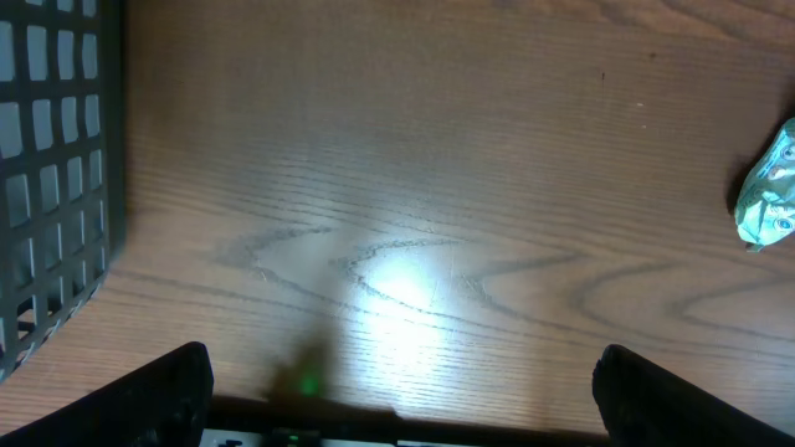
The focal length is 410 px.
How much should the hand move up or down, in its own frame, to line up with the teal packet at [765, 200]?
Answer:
4.3 centimeters down
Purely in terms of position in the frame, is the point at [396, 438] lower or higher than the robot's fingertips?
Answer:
lower
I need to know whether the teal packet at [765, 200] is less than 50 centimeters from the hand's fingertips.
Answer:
yes
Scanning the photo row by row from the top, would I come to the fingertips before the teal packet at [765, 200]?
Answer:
no
